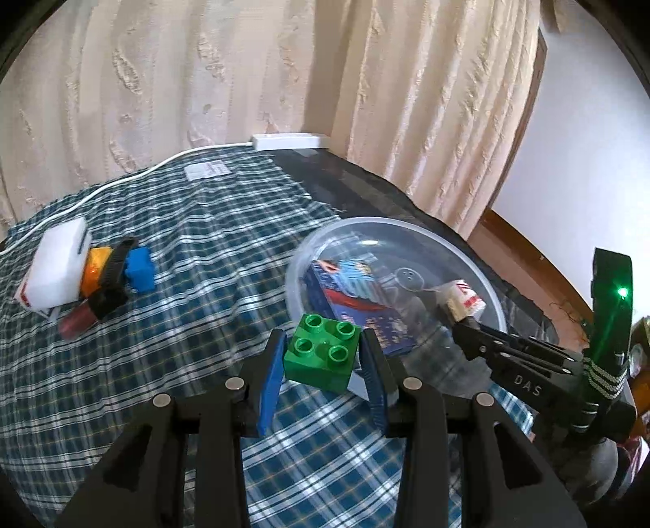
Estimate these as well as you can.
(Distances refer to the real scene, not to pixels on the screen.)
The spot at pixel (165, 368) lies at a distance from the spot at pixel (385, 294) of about 19.9 cm.
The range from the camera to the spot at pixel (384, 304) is 20.3 cm.
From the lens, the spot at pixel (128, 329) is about 17.2 cm away.
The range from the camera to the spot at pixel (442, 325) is 23.2 cm.
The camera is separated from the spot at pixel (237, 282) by 22.9 cm.
